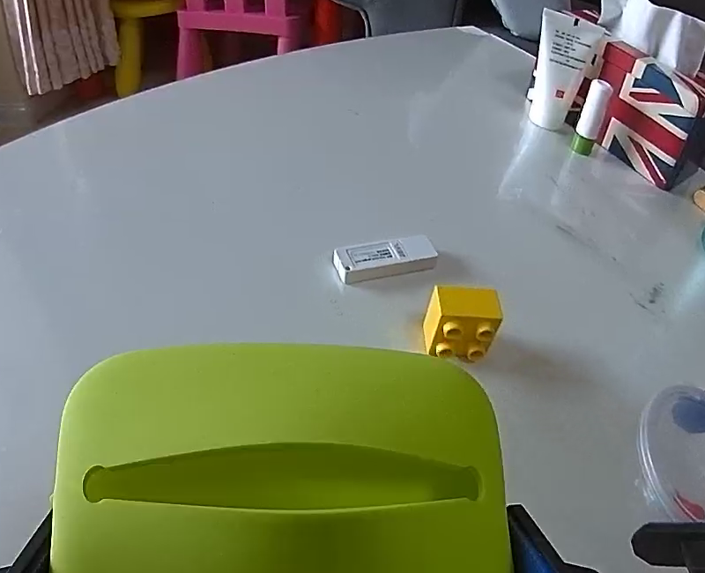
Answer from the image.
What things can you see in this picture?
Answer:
Table, toy brick, small white box, tissue box, tubes, green object, chairs, curtain
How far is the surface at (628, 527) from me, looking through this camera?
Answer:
8.3 in.
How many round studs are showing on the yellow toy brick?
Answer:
Four studs are showing on the yellow brick.
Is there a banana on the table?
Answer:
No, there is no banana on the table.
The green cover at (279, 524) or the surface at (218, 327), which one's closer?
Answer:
The green cover at (279, 524), by the look of it.
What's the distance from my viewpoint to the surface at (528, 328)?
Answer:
11.4 in from the camera.
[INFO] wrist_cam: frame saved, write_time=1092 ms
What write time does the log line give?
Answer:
1092 ms
